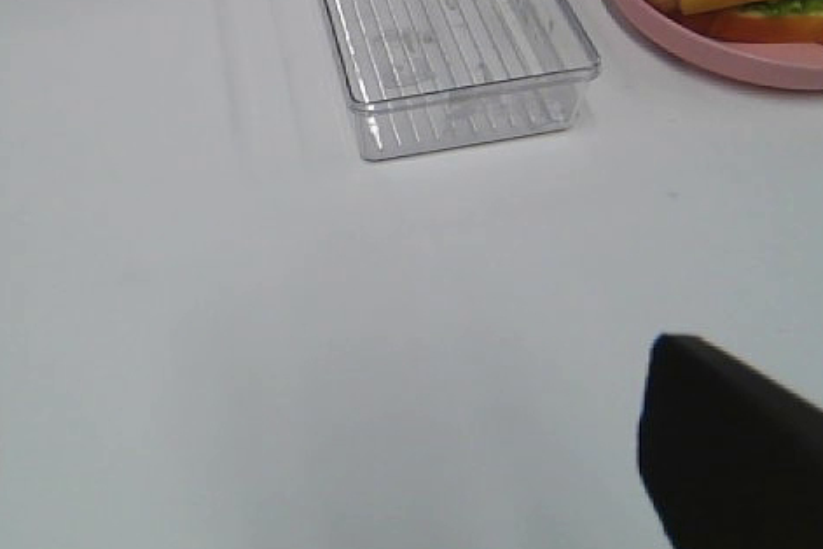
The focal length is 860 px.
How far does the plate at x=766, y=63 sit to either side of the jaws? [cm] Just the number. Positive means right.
+25.2
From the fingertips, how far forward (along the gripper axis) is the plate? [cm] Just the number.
36.1
